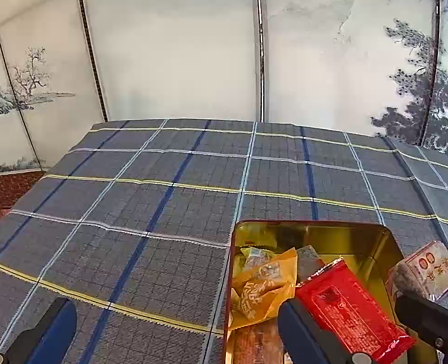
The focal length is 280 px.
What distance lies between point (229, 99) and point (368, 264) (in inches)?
23.00

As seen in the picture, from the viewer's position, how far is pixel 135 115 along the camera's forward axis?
0.824m

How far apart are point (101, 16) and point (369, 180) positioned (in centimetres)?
76.6

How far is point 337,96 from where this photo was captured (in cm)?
69.2

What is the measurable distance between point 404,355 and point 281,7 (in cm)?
70.5

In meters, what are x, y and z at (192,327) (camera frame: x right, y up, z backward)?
(-0.025, -0.127, -0.225)

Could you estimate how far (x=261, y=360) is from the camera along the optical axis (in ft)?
0.597

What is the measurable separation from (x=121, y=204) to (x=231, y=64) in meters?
0.498

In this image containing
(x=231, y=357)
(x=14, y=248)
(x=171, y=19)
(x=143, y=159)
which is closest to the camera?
(x=231, y=357)

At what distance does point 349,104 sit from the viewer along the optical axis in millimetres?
696

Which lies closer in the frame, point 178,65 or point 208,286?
point 208,286

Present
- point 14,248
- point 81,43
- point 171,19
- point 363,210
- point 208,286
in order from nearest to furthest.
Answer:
point 208,286, point 14,248, point 363,210, point 171,19, point 81,43

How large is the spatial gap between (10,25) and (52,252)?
0.962 meters

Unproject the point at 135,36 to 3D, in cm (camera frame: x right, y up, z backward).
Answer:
(-22.1, 40.7, -68.3)

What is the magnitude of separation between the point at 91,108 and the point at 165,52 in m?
0.325

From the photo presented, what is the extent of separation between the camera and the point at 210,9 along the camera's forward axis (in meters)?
0.623

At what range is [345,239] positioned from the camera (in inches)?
11.10

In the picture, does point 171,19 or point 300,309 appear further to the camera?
point 171,19

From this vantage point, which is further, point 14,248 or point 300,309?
point 14,248

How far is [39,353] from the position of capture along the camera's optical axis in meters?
0.060

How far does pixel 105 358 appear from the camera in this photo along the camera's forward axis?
19.2 centimetres

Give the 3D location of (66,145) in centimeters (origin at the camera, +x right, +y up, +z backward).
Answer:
(-58.9, 15.7, -96.1)

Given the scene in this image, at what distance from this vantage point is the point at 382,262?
0.874 feet
